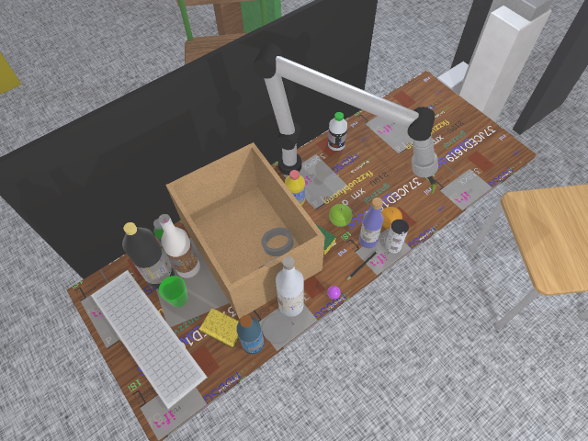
I'd like to know the distance between the sponge at column 220, row 327 and the keyboard at column 149, row 339. Give it in m.
0.21 m
Let me know the depth of the sponge at column 220, row 327. Give it in m.
1.38 m
Is the bottle at column 289, row 288 nearer than 0.6 m to the camera or not? (Y/N)
N
The keyboard at column 149, row 339 and the surface at column 362, row 368: which one is nearer to the camera?
The keyboard at column 149, row 339
Can you see whether the surface at column 284, row 295 or the surface at column 238, row 206 is farther from the camera?
The surface at column 238, row 206
Distance between the bottle at column 289, row 288 and the surface at column 284, row 295 please
Give it in m.
0.04 m
The surface at column 107, row 250 — depth in m?
2.02 m
